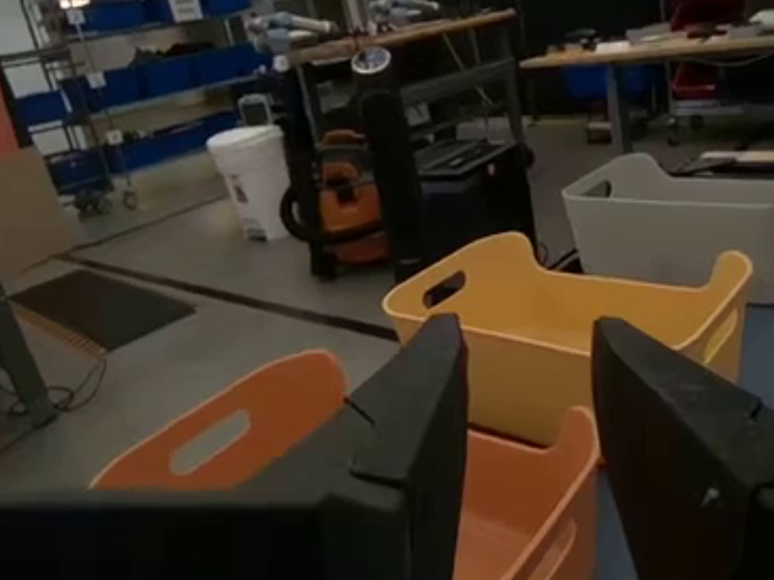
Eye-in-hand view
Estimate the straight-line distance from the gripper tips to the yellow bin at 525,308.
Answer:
Approx. 41.6 centimeters.
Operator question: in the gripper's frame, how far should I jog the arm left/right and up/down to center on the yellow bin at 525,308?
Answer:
2.6 centimeters right, 17.7 centimeters down.
